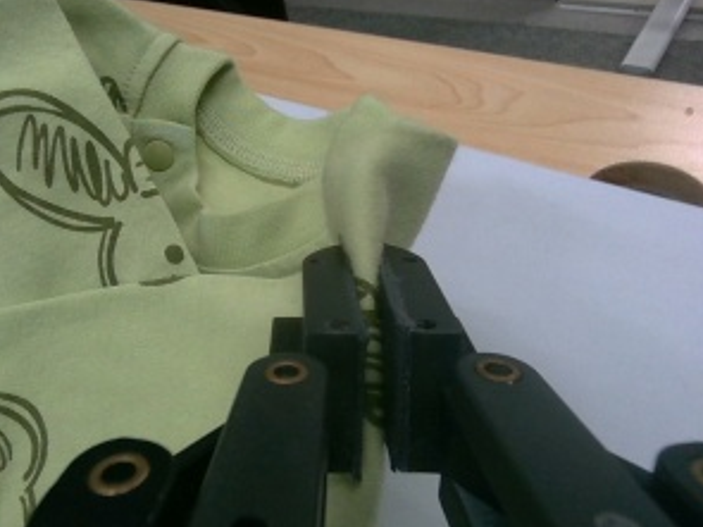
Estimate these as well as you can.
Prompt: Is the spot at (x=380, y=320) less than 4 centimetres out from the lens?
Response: no

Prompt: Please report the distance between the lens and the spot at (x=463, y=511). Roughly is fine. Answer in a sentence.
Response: I'd say 7 centimetres.

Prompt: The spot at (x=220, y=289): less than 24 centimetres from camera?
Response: yes

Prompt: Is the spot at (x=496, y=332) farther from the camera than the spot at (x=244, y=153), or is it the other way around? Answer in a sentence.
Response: The spot at (x=496, y=332), it's more distant.

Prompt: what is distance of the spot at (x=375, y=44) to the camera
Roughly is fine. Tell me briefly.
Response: Close to 34 centimetres.

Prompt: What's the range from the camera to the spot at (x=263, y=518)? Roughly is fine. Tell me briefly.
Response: Somewhere near 5 centimetres.

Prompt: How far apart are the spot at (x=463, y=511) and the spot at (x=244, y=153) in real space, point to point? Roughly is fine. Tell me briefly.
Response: roughly 12 centimetres

